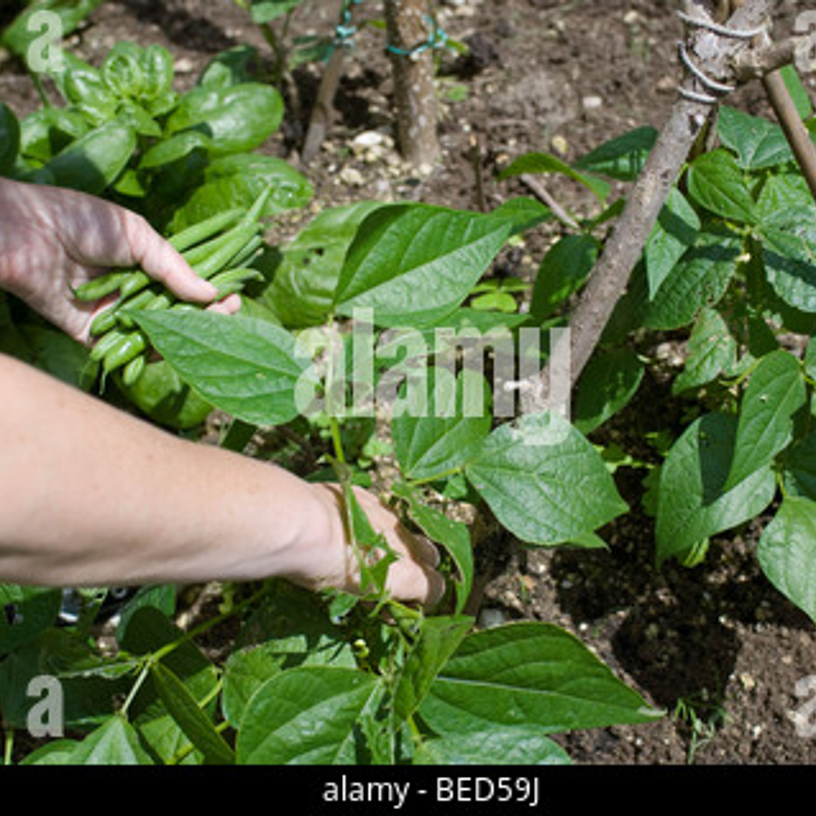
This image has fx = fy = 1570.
Operator: Judging by the image, how wide do you think the green bean pod at [205, 228] is? (in metres) Reply in plain English.
Robot: That'd be about 0.011 meters.
Operator: Let me know the length of the green leaf at [528, 686]. (in metres) Reply in plain English.
Robot: About 0.132 meters, I think.
Operator: How far off is the green bean pod at [205, 228] from whoever took this picture? (in metres) Reply in plain English.
Robot: I'd estimate 1.123 meters.
